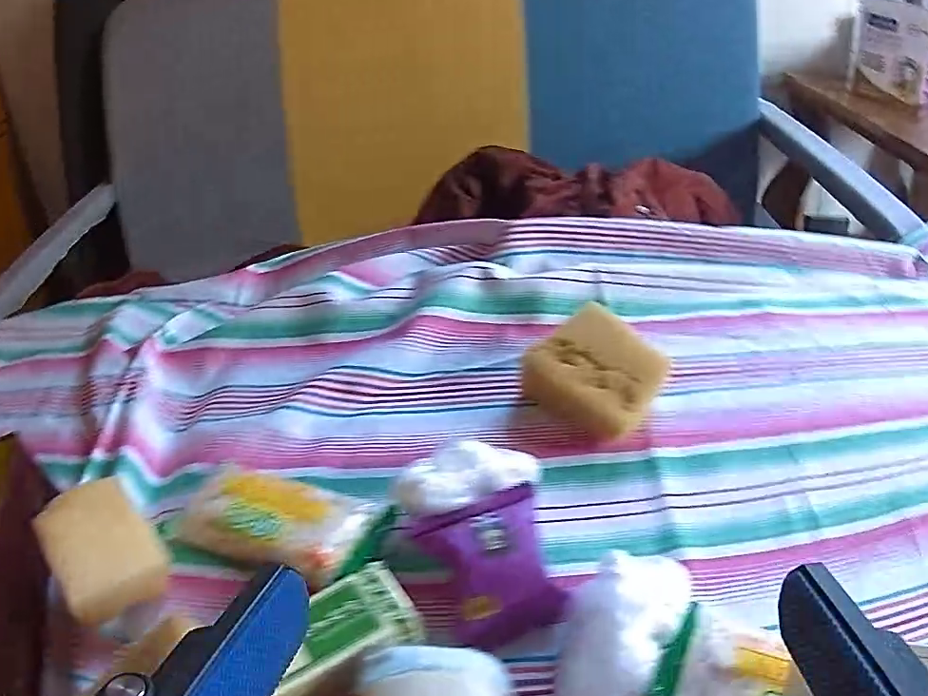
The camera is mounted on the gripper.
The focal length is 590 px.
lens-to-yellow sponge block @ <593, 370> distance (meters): 0.31
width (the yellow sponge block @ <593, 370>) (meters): 0.07
